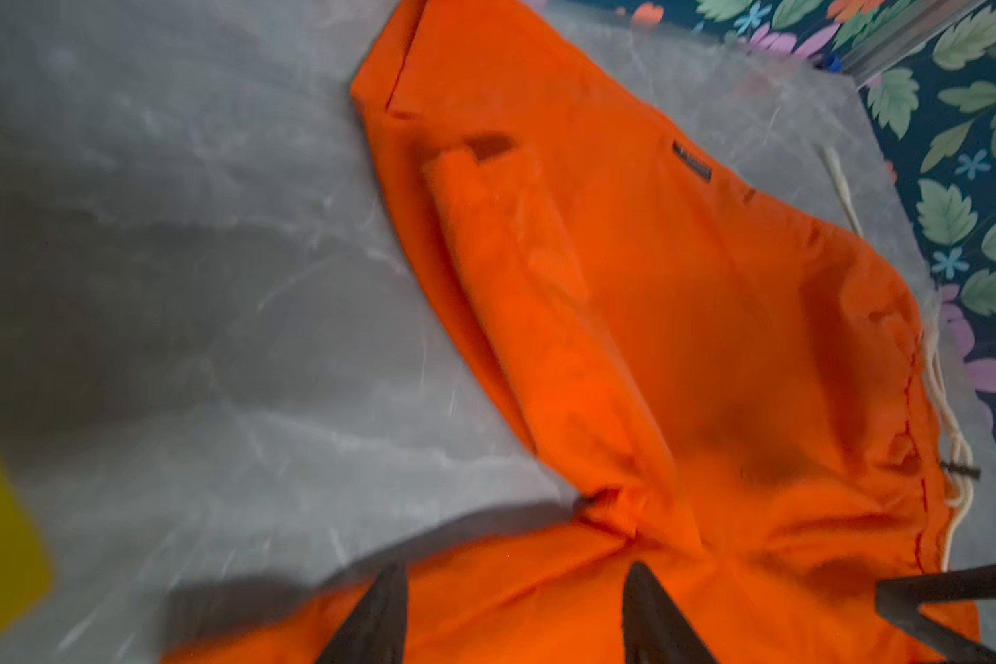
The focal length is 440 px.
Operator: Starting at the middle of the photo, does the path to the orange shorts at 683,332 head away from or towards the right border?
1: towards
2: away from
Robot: 1: towards
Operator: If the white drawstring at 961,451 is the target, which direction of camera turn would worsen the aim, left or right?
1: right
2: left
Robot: 2: left
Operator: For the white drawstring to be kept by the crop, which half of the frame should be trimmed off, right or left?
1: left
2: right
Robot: 1: left
